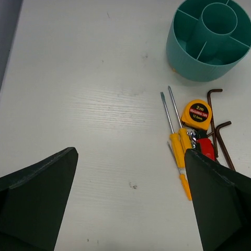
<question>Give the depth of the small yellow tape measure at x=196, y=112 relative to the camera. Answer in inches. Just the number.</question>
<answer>15.8</answer>
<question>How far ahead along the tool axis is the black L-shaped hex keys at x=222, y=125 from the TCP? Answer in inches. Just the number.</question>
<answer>7.4</answer>
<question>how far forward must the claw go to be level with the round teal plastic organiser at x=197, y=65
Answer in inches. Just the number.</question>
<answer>8.9</answer>
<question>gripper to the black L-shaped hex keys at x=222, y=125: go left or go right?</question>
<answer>right</answer>
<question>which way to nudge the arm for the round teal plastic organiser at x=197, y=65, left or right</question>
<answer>right</answer>
